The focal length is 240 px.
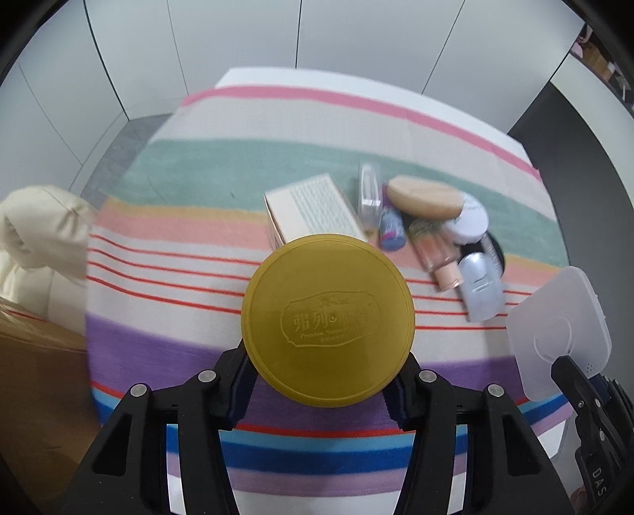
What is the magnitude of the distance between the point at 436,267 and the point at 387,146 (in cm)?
14.1

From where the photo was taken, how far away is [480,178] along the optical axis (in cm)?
23.5

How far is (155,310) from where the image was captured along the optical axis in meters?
0.153

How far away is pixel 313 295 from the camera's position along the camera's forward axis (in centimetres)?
7.5

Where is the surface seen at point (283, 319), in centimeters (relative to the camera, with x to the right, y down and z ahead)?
(-1.0, 1.6, 7.3)

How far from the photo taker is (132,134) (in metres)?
0.781

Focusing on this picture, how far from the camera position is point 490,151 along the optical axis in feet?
0.858

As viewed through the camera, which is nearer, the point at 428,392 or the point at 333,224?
the point at 428,392

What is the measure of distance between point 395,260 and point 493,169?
231 millimetres

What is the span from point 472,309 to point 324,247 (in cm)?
15.9

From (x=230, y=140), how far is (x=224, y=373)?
0.720 feet

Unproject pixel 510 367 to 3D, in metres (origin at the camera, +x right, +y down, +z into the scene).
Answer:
(0.190, 0.097, 0.165)

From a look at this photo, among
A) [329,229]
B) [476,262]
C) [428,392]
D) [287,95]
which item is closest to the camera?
[428,392]

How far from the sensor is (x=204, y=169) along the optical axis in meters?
0.196

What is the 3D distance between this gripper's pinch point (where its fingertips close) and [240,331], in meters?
0.058

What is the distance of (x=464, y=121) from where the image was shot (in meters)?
0.278

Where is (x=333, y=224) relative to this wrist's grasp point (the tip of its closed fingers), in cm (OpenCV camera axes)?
(1.0, -5.8, 0.1)

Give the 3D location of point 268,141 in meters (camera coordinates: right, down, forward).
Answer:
(-0.046, -0.125, 0.214)

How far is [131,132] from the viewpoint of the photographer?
0.784m

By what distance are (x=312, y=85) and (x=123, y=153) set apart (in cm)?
101.6

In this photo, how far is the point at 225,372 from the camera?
0.259ft

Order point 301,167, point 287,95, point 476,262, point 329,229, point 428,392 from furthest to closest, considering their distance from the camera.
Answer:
1. point 287,95
2. point 301,167
3. point 476,262
4. point 329,229
5. point 428,392

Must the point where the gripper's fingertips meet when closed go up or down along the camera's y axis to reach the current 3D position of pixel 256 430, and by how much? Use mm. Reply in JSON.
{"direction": "down", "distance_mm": 76}

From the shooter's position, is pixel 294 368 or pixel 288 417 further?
pixel 288 417

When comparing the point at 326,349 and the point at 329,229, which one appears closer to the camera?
the point at 326,349

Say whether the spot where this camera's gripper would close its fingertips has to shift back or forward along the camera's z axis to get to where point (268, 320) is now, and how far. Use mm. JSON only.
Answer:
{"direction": "back", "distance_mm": 57}

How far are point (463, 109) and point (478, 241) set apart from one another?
2.889 feet
